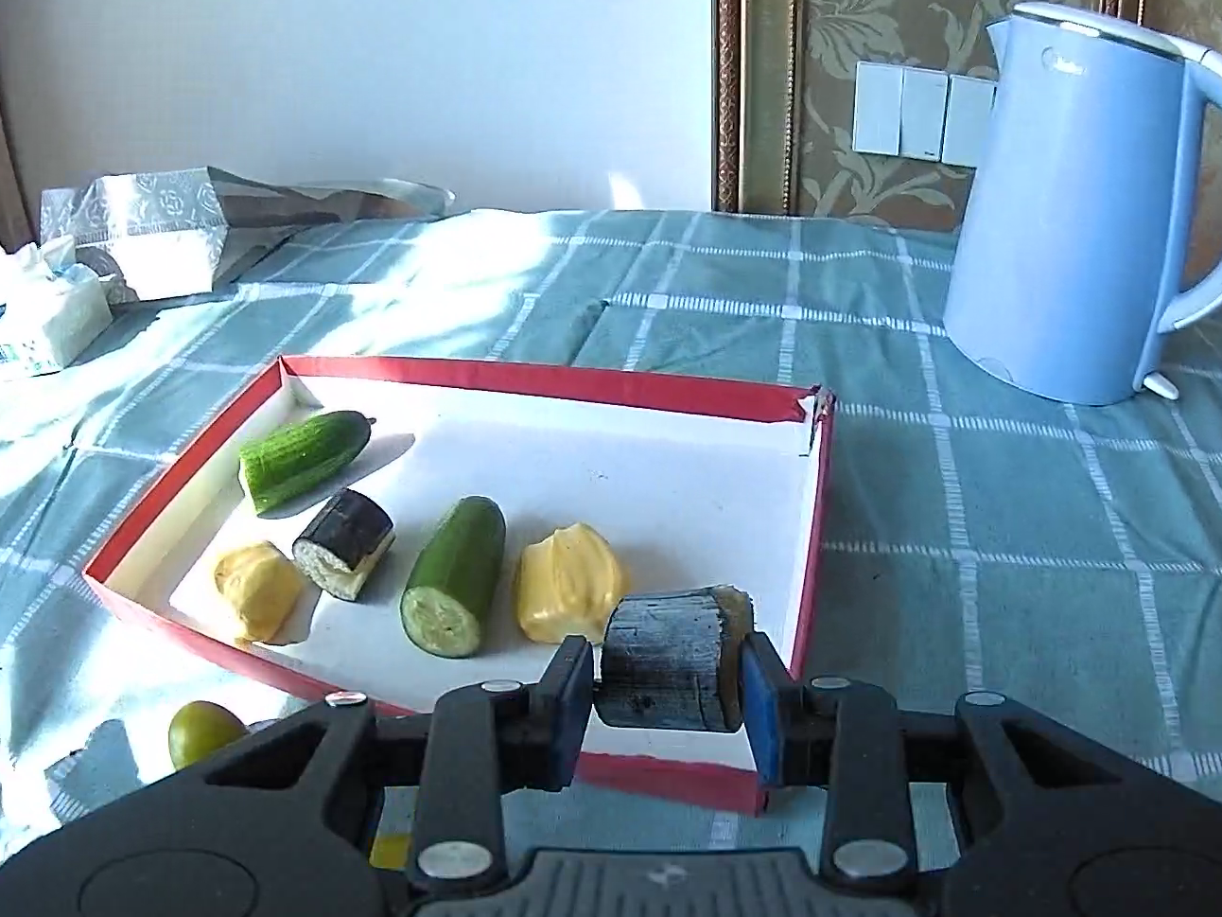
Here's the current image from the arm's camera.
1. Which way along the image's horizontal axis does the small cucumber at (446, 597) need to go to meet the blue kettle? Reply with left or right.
Right
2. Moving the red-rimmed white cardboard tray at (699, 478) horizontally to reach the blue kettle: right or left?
Right
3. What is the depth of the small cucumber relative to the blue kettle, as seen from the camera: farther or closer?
Closer
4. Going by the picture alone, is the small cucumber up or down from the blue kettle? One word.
Down
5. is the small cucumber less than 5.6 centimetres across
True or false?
True
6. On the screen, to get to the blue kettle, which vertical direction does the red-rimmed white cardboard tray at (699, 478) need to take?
Up
